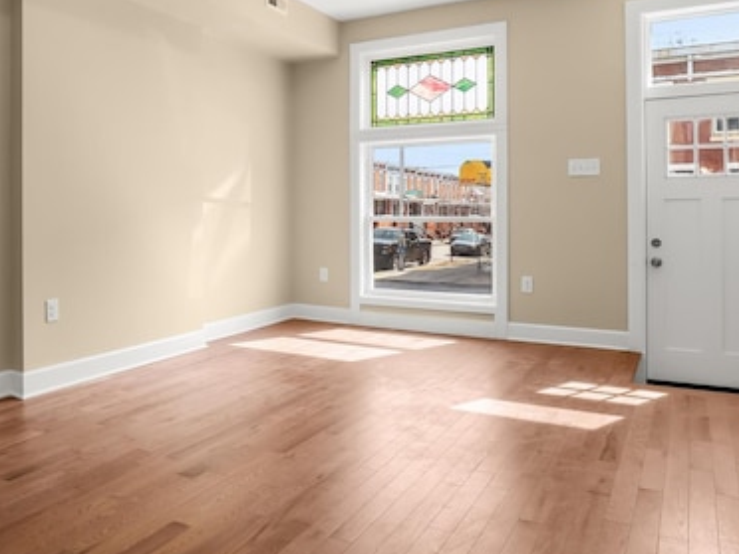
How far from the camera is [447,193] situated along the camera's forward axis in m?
6.13

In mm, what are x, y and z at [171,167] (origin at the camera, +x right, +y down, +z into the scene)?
(-1476, -814, 4796)

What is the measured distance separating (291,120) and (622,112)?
9.76ft

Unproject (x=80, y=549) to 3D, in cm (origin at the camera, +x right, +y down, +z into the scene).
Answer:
(-94, 87, 217)

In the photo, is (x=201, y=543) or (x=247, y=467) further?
(x=247, y=467)

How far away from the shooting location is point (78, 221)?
4.05 meters

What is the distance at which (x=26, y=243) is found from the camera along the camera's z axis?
3.72 m

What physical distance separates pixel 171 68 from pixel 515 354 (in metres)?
3.33

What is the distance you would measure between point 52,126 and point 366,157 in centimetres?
320

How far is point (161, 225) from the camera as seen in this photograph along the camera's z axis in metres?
4.76

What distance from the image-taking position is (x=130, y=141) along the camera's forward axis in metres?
4.39

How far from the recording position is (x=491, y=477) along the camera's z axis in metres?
2.94

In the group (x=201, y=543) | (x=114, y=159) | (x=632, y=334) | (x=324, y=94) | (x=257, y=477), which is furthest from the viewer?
(x=324, y=94)

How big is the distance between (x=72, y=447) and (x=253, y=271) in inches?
126

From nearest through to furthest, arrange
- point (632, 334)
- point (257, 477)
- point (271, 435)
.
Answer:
1. point (257, 477)
2. point (271, 435)
3. point (632, 334)

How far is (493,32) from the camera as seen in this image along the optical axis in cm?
558

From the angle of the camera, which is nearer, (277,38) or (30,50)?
(30,50)

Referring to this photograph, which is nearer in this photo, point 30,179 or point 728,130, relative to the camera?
point 30,179

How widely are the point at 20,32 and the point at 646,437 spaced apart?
398 centimetres

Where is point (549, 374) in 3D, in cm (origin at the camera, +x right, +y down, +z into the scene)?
(115, 61, 469)

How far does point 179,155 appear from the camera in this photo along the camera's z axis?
486 cm

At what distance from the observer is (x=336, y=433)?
3383mm

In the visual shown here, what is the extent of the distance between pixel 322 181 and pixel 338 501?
13.9 feet
